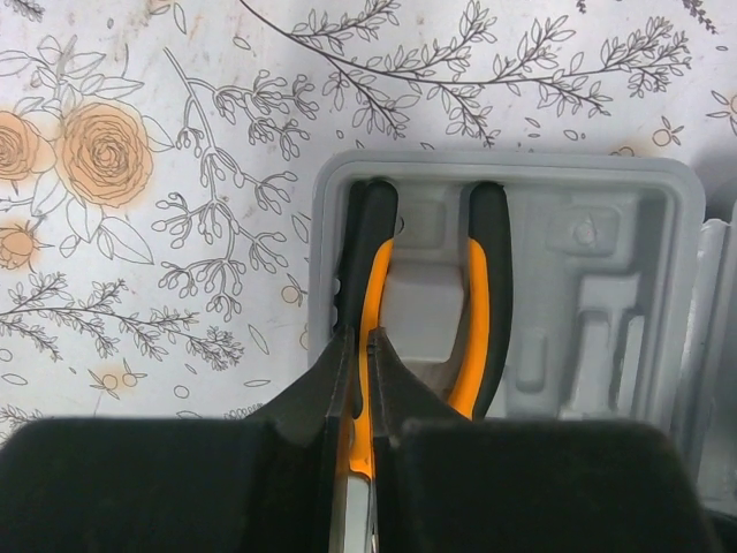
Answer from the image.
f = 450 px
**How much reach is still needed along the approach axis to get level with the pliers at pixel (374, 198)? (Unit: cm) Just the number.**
3.0

